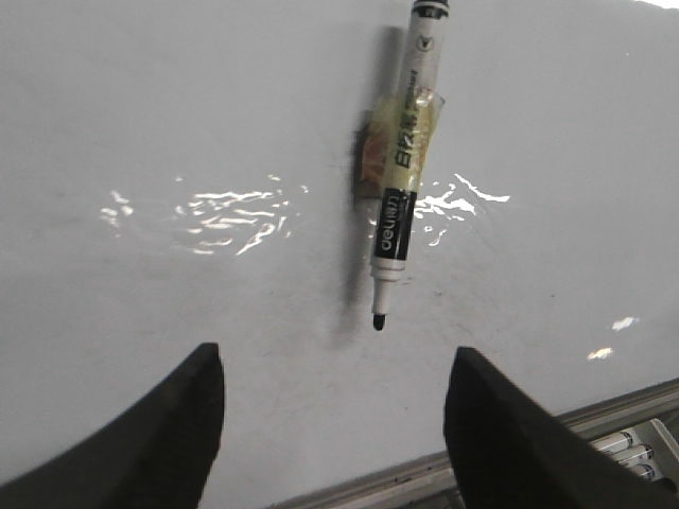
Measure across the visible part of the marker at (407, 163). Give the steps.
True size ≈ 1.5 cm
Edge pixels: (386, 160), (422, 166)
Size in the image = √((422 − 386)² + (166 − 160)²) = 36 px
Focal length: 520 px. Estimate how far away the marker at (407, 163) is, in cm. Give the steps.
Distance = focal length × true size / size in the image = 520 × 1.5 / 36 = 21.7 cm
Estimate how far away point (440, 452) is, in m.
0.25
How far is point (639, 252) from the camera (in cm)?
31.1
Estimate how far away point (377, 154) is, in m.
0.22
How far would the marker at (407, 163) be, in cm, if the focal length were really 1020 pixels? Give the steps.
Distance = focal length × true size / size in the image = 1020 × 1.5 / 36 = 42.5 cm
